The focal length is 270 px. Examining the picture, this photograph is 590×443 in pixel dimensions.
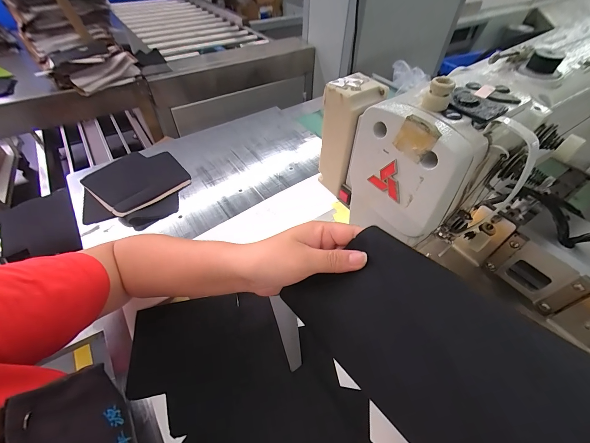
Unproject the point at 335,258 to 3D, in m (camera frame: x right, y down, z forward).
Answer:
(0.034, 0.031, 0.226)

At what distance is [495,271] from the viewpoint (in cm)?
36.5

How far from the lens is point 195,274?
0.281 m

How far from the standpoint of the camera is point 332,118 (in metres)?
0.277

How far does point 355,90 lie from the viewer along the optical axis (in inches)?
10.01

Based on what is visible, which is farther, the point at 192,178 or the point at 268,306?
the point at 192,178

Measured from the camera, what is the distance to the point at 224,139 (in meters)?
0.639

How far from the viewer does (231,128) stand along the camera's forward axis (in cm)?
67.6

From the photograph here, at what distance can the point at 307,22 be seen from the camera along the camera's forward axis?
97.1 centimetres

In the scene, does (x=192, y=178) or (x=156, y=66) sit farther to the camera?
(x=156, y=66)

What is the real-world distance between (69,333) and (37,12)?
106.8 centimetres

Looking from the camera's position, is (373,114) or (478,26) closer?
(373,114)

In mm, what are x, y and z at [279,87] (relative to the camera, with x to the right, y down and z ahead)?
(-63, -548, 1110)

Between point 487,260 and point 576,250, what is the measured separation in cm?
9.0

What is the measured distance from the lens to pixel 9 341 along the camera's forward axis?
0.675ft

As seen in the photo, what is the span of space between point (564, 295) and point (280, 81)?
1.080 m

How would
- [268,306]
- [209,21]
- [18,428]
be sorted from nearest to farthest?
[18,428] < [268,306] < [209,21]

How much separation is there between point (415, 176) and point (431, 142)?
31 mm

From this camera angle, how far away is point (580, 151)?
0.526m

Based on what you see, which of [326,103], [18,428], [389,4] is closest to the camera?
[18,428]

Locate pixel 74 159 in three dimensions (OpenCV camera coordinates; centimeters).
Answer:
(-143.9, -40.4, 176.5)

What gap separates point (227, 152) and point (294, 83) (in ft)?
2.237

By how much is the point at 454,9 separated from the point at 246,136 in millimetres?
1024
